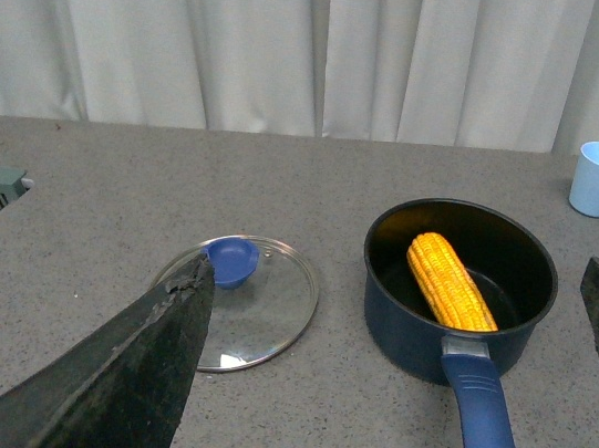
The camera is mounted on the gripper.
* **the pot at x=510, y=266 left/right from fingers:** 5.8 inches right.
* **delta to the corn (gripper frame):** 2.9 inches right, then 8.0 inches down, then 8.5 inches forward.
* **gripper advance to level with the pot:** 10.4 inches.
